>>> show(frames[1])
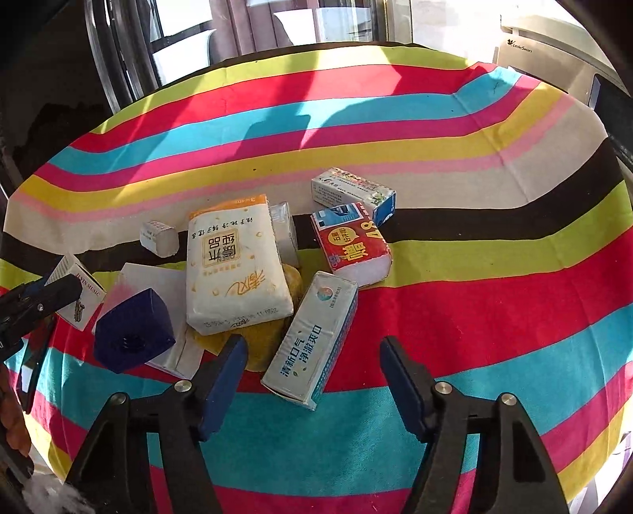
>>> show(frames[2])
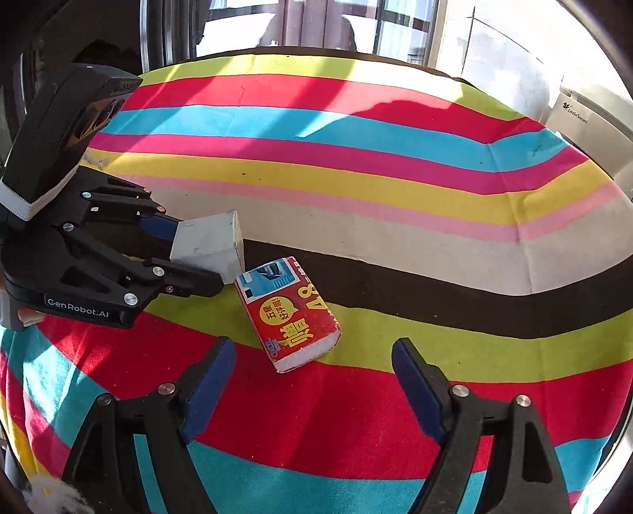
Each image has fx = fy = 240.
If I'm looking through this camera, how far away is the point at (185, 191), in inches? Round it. 9 inches.
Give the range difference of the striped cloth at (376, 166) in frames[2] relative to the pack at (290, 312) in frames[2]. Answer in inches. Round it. 5 inches.
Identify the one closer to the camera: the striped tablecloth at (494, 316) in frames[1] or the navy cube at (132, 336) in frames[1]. The navy cube.
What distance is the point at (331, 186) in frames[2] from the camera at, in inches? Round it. 9 inches.
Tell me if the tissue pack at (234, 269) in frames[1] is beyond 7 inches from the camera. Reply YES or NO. NO.
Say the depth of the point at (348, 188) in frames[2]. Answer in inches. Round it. 9 inches.
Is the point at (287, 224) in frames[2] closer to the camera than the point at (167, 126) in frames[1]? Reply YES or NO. YES.
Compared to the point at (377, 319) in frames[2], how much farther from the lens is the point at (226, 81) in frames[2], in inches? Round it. 5 inches.
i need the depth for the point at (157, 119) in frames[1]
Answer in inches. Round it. 12 inches.
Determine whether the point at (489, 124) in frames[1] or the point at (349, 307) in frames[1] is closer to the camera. The point at (349, 307) in frames[1].
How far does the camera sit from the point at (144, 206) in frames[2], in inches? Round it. 5 inches.
